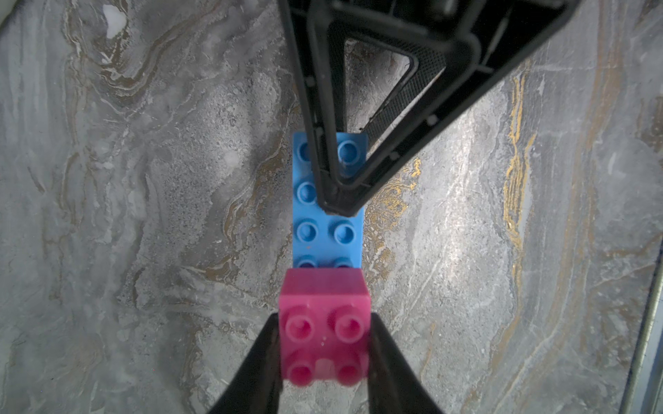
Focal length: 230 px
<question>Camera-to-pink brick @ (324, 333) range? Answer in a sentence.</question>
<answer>It's about 0.080 m away.</answer>
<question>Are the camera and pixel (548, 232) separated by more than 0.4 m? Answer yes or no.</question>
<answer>no</answer>
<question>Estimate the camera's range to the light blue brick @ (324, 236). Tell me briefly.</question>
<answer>Around 0.099 m.</answer>
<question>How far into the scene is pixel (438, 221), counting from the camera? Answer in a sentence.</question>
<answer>Its depth is about 0.174 m.</answer>
